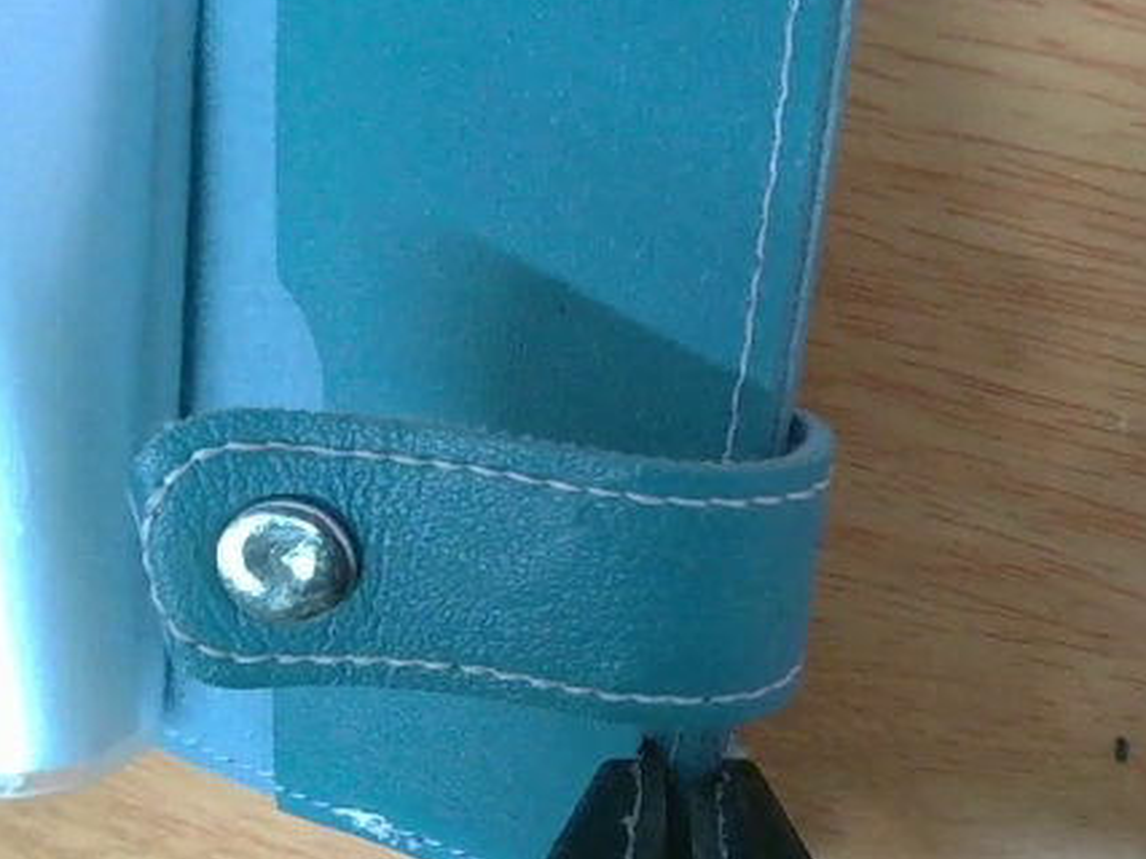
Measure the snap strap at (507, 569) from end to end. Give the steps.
Actual span: about 4.9 cm
Edges: (145, 566), (810, 573)
Span in pixels = sqrt((810 - 145)^2 + (573 - 566)^2) = 665 px
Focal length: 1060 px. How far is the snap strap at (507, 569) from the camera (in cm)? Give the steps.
Depth = focal length * actual span / span in pixels = 1060 * 4.9 / 665 = 7.8 cm
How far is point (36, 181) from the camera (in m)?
0.092
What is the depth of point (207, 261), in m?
0.104
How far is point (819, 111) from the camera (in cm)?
7.9
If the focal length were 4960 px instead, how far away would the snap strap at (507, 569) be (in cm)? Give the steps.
Depth = focal length * actual span / span in pixels = 4960 * 4.9 / 665 = 36.5 cm
